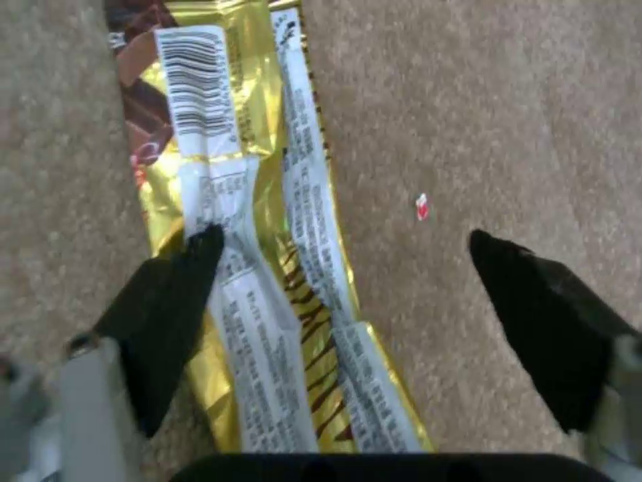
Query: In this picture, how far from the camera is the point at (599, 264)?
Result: Relative to the camera, the point at (599, 264) sits at a depth of 0.217 m.
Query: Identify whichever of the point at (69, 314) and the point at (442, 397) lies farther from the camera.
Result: Between the point at (442, 397) and the point at (69, 314), the one that lies farther from the camera is the point at (442, 397).
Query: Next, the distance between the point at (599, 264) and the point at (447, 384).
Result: The distance of the point at (599, 264) from the point at (447, 384) is about 0.140 m.
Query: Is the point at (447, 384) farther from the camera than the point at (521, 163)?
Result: No.
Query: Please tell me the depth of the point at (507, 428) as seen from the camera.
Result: Looking through the camera, the point at (507, 428) is about 0.171 m away.
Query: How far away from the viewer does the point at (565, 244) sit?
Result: The camera sees the point at (565, 244) at a depth of 0.209 m.
